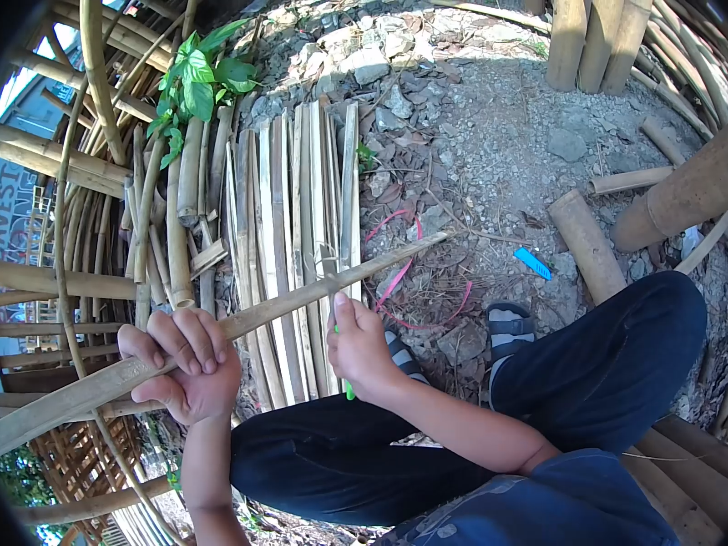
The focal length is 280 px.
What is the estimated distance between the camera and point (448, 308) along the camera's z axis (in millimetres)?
606

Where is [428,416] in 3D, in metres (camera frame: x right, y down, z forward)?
(0.069, 0.155, 0.269)

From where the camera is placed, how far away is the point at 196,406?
0.568 feet

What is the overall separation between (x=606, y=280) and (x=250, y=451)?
2.144ft

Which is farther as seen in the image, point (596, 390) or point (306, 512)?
point (306, 512)

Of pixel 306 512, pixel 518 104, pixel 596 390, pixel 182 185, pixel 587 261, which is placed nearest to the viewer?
pixel 596 390

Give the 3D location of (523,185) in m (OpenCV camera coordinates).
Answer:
(0.374, -0.211, 0.562)

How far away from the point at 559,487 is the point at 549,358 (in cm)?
23.0

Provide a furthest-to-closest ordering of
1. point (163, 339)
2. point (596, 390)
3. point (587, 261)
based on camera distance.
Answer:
point (587, 261)
point (596, 390)
point (163, 339)

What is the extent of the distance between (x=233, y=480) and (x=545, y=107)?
1.001 meters

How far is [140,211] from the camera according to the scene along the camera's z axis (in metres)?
0.770

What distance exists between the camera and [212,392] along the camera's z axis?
0.607 ft

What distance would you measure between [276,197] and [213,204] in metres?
0.305

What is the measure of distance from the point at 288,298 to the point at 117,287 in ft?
5.239

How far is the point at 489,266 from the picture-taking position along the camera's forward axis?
0.580m

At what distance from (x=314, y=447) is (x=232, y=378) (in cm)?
17.5

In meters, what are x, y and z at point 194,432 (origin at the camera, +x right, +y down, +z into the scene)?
(-0.173, 0.158, 0.210)

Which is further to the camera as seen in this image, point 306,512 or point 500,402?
point 500,402

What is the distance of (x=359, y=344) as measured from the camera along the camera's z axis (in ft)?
0.896

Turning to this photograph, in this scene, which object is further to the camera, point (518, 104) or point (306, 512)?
point (518, 104)

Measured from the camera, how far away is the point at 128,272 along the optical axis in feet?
2.712

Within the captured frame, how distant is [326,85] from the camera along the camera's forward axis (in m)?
0.785

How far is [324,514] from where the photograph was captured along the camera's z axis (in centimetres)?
27.5
